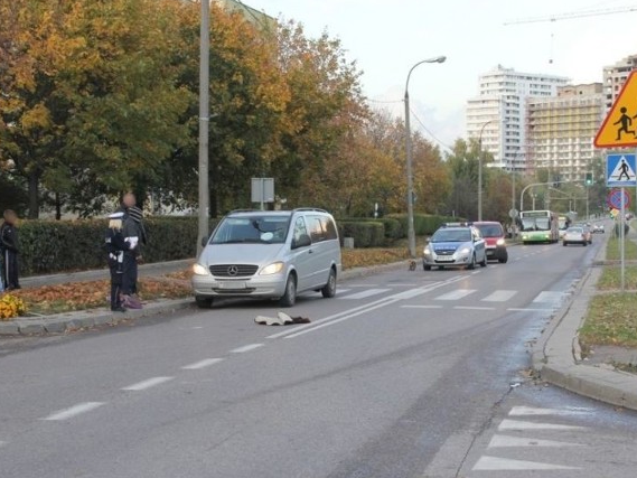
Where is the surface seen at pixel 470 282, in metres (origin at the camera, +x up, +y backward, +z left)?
(-1.25, -23.59, -4.36)

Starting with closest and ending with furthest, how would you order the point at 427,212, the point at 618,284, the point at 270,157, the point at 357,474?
the point at 357,474 → the point at 618,284 → the point at 270,157 → the point at 427,212

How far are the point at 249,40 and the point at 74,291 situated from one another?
1929cm

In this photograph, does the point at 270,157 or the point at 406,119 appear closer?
the point at 270,157

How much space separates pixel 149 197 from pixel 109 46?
1412 cm

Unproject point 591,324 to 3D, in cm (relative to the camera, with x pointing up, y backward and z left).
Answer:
(-129, -1245, -414)

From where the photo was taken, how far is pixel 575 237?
6430 centimetres

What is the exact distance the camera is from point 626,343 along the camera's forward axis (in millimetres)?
10605

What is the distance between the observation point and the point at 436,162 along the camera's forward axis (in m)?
76.6

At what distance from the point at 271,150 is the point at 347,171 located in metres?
13.8

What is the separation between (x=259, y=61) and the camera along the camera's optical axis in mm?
32557

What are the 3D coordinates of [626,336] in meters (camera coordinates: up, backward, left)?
(-1.32, -11.17, -4.19)

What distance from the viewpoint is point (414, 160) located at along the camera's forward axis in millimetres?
70232

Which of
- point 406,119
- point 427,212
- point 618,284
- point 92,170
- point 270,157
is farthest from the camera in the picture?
point 427,212

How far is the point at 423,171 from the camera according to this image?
69.8m

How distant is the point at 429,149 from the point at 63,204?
1854 inches

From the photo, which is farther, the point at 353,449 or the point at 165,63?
the point at 165,63

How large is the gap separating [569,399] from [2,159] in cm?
1905

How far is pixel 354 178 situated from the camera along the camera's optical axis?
47.2m

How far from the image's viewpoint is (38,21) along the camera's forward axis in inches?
890

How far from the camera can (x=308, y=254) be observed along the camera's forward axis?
17.5 m

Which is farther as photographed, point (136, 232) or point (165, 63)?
point (165, 63)

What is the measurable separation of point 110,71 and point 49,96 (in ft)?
6.33
